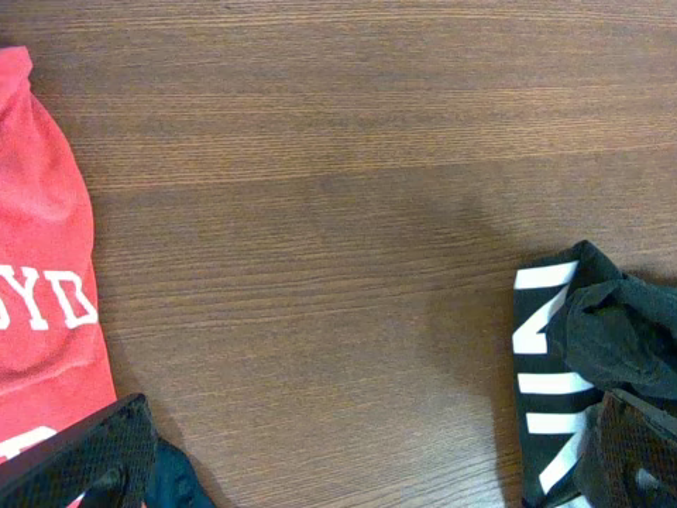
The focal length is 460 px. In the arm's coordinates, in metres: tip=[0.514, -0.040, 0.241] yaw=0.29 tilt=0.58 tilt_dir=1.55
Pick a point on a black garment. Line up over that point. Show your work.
Black garment: at (175, 466)
Spot straight below the gripper: (309, 332)
Error right in the picture ≈ -0.088 m
Error up in the picture ≈ -0.089 m
Picture right, in the arm's axes = (cos(yaw), sin(yaw)) = (cos(0.29), sin(0.29)) = (0.958, 0.286)
Picture up, in the arm's axes = (-sin(yaw), cos(yaw)) = (-0.286, 0.958)
Move = error right × picture right + error up × picture up = -0.088 × (0.958, 0.286) + (-0.089) × (-0.286, 0.958) = (-0.059, -0.110) m
Goal = tip + move = (0.514, -0.040) + (-0.059, -0.110) = (0.455, -0.150) m
Length of the move = √((-0.059)² + (-0.110)²) = 0.125 m
Lined up before moving (within 0.02 m)? 0.125 ≥ 0.02, so no
